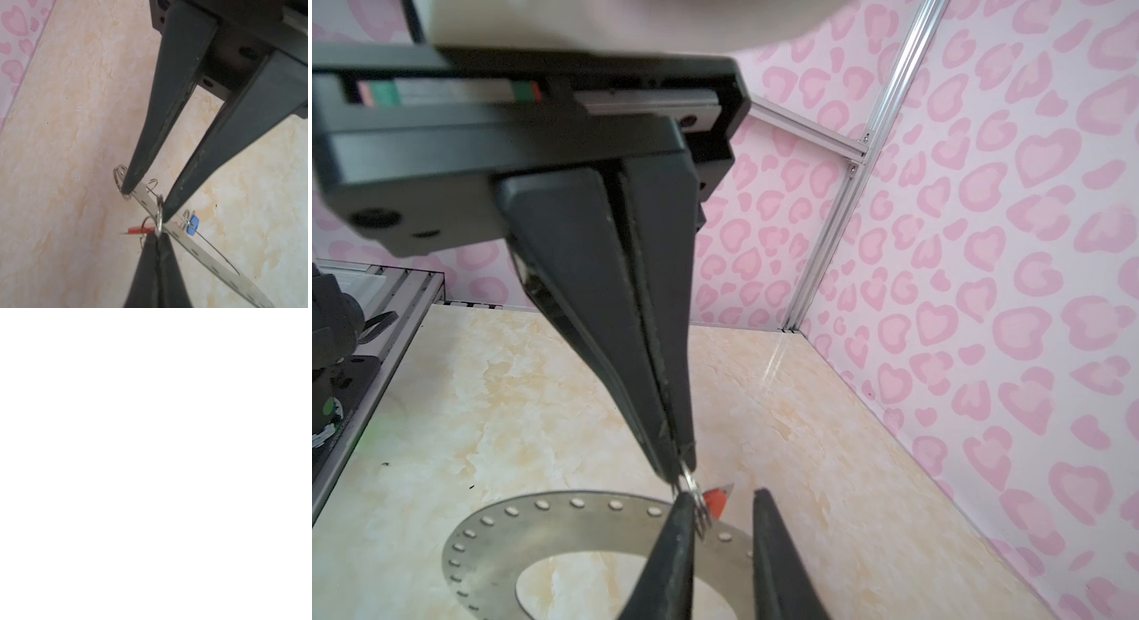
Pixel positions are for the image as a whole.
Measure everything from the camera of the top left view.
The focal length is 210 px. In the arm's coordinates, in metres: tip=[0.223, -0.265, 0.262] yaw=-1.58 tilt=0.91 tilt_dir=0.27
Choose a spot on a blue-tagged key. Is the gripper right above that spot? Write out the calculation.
Blue-tagged key: at (192, 226)
Going straight down, the gripper lands at: (209, 225)
Offset right in the image: about -0.027 m
Offset up in the image: about -0.001 m
Image right, in the arm's axes = (cos(yaw), sin(yaw)) = (cos(-1.58), sin(-1.58)) = (-0.009, -1.000)
Image up, in the arm's axes = (-sin(yaw), cos(yaw)) = (1.000, -0.009)
Move = offset right * image right + offset up * image up = -0.027 * (-0.009, -1.000) + (-0.001) * (1.000, -0.009) = (-0.001, 0.027) m
New position = tip + move = (0.223, -0.265) + (-0.001, 0.027) = (0.222, -0.238) m
Distance to move = sqrt((-0.001)^2 + 0.027^2) = 0.027 m
Lined up (within 0.02 m)? 0.027 >= 0.02, so no
